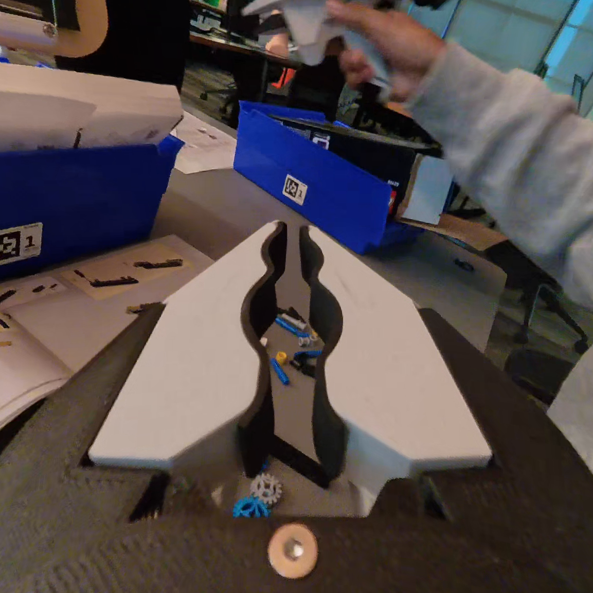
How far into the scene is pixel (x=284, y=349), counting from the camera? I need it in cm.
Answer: Pixel (x=284, y=349) sits about 34.4cm away.
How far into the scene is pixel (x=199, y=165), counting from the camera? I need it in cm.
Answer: Pixel (x=199, y=165) sits about 61.4cm away.
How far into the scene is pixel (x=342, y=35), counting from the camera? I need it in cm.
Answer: Pixel (x=342, y=35) sits about 40.6cm away.
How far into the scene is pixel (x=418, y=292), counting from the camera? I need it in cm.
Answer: Pixel (x=418, y=292) sits about 50.8cm away.
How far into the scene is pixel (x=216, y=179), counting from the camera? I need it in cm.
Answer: Pixel (x=216, y=179) sits about 59.2cm away.
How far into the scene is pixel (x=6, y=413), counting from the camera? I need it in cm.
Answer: Pixel (x=6, y=413) sits about 19.9cm away.
